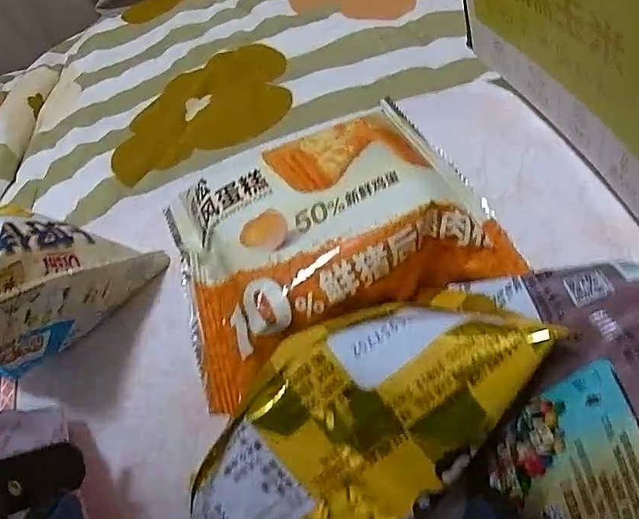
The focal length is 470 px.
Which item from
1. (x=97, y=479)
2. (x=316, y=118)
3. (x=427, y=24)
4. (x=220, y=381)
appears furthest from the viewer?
(x=427, y=24)

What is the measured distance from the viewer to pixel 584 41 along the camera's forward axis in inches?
6.15

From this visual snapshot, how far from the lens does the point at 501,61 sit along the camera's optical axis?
9.45 inches

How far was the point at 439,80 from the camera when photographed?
56.5 cm

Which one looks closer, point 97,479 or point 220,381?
point 220,381

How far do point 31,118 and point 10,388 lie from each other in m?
0.77

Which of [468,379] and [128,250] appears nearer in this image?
[468,379]

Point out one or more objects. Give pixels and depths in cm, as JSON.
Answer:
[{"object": "orange-and-cream cake bag", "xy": [330, 252], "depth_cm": 14.7}, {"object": "gold foil bag", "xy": [345, 451], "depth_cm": 10.5}]

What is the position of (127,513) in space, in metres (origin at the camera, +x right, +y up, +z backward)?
(-0.079, -0.102, -0.161)

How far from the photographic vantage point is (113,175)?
590 millimetres

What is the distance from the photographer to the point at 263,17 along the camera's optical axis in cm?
76.7

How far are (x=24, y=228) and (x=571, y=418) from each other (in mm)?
199

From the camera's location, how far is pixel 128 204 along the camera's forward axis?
0.54 meters

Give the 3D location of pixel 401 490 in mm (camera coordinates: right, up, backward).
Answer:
(20, -53, -100)

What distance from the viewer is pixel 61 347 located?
7.75 inches

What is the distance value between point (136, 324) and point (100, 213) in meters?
0.39

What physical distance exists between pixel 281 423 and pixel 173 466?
0.283ft

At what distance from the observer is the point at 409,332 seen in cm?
11.2
